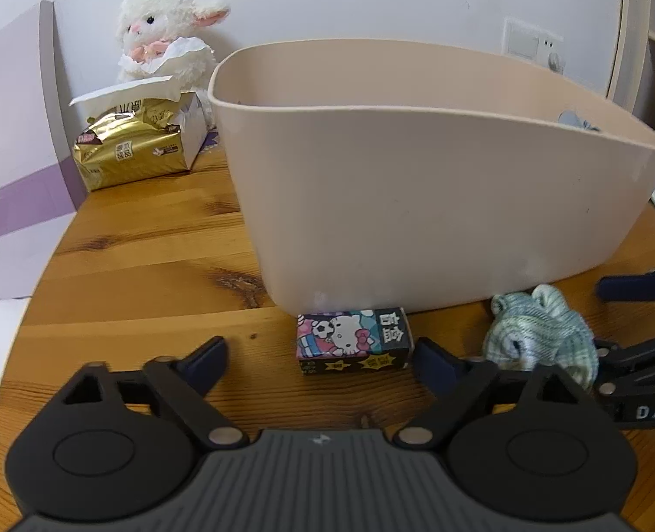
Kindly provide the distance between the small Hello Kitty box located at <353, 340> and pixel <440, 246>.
5.6 centimeters
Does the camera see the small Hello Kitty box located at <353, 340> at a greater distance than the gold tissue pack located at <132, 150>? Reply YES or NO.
NO
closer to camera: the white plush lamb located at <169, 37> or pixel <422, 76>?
Pixel <422, 76>
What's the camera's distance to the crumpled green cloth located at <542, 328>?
13.0 centimeters
